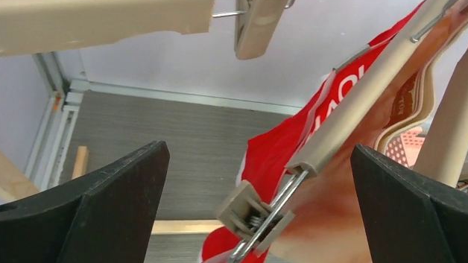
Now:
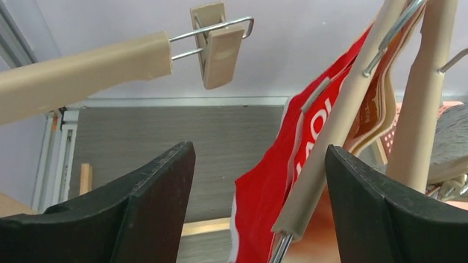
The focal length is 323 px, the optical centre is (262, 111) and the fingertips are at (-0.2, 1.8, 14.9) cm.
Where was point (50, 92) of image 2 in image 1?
[87, 22]
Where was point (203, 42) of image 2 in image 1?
[245, 4]
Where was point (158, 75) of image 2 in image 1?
[195, 31]
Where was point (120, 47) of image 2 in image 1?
out of view
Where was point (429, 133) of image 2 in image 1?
out of view
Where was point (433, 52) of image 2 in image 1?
out of view
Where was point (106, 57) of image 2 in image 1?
out of view
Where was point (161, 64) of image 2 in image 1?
[201, 17]
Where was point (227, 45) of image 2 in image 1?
[270, 10]
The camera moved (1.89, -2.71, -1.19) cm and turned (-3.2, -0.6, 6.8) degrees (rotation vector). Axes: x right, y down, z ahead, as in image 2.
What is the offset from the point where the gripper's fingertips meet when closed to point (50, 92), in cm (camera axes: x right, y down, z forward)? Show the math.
Same point in image 1: (87, 22)
Lens distortion: small
With the camera's turn undone = (87, 22) rotated by (3.2, 0.6, -6.8) degrees = (78, 24)
Parallax in y = 24 - 92 = -68 px
Pixels from centre = 24 - 111 = -87 px
Depth = (focal length * move down - pixels from centre * move ahead) / parallax = (323 * (-2.71) - (-87) * (-1.19)) / (-68) = (-875.33 - 103.53) / (-68) = -978.86 / (-68) = 14.4 cm
Right of the camera: about -9.6 cm
Down from the camera: about -0.9 cm
Offset = (right, down, depth) - fingertips = (-9.6, -0.9, 14.4) - (-0.2, 1.8, 14.9) = (-9.4, -2.7, -0.5) cm
Would the fingertips close on that exact spot? no
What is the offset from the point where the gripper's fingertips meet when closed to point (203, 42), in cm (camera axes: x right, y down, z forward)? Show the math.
Same point in image 1: (245, 4)
Lens distortion: small
With the camera's turn undone = (245, 4) rotated by (3.2, 0.6, -6.8) degrees = (234, -14)
Parallax in y = -14 - 42 = -56 px
Pixels from centre = -14 - 111 = -125 px
Depth = (focal length * move down - pixels from centre * move ahead) / parallax = (323 * (-2.71) - (-125) * (-1.19)) / (-56) = (-875.33 - 148.75) / (-56) = -1024.08 / (-56) = 18.3 cm
Right of the camera = (x - centre x) * depth / focal length = (203 - 262) * 18.3 / 323 = -3.3 cm
Down from the camera = (y - centre y) * depth / focal length = (42 - 111) * 18.3 / 323 = -3.9 cm
Offset = (right, down, depth) - fingertips = (-3.3, -3.9, 18.3) - (-0.2, 1.8, 14.9) = (-3.1, -5.7, 3.4) cm
Would the fingertips close on that exact spot? no
